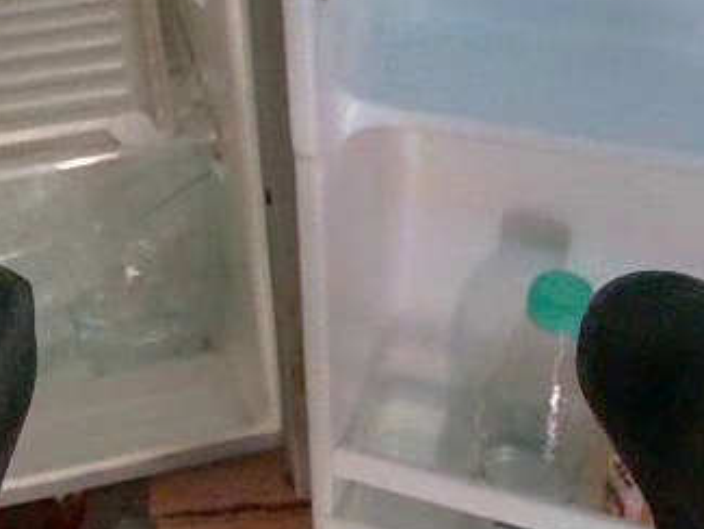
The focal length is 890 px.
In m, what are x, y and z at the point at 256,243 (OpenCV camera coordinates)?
(-0.055, -0.011, 0.506)

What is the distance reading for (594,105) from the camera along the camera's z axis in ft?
1.050

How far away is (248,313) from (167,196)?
95 millimetres

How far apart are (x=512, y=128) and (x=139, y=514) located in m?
0.648

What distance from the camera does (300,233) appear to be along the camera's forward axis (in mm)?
363

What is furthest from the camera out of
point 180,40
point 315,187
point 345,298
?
point 180,40

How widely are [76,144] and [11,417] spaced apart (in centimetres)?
47.2

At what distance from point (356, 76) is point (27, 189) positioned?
12.83 inches

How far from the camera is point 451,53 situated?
0.344m

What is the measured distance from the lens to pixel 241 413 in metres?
0.674

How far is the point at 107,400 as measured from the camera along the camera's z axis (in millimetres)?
677

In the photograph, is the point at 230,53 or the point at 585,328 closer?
the point at 585,328

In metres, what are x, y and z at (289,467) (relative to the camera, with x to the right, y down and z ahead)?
(-0.040, 0.127, 0.557)

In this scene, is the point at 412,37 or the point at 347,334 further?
the point at 347,334

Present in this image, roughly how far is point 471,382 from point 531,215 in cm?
11.1

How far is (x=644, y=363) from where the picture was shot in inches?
3.63

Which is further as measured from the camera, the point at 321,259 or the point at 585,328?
the point at 321,259

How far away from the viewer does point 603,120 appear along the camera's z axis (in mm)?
314

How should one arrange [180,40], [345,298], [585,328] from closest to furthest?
[585,328] → [345,298] → [180,40]

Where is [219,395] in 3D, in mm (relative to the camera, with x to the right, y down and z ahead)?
(-103, 102, 686)

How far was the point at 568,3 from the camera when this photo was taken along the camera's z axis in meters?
0.341

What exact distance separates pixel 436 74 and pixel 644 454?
10.11 inches

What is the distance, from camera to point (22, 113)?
53.8cm
